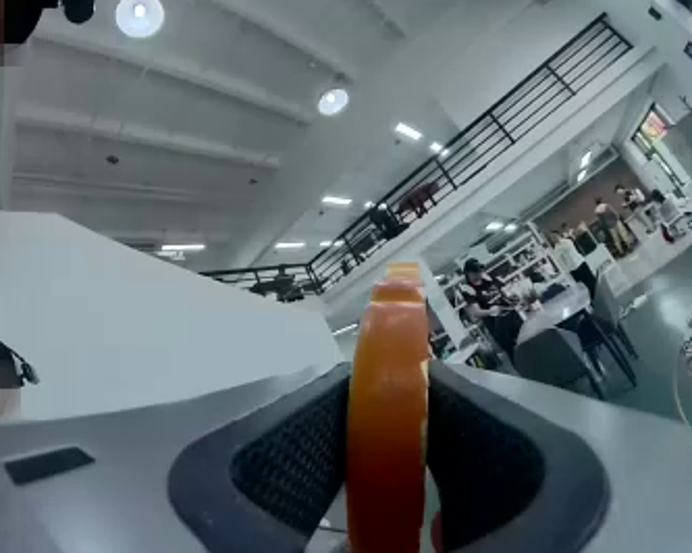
How far away does the bread near (391, 389) sit from the point where this was shot? Roughly is fine.
Answer:
0.1 meters
Which is the more distant of the point at (217, 82) and the point at (331, 159)?
Answer:
the point at (331, 159)
Nearer to camera: the point at (433, 53), or the point at (533, 302)?
Answer:
the point at (533, 302)
Are the camera and the point at (406, 238) separated by more than 9 meters? Return a boolean.
Answer:
false
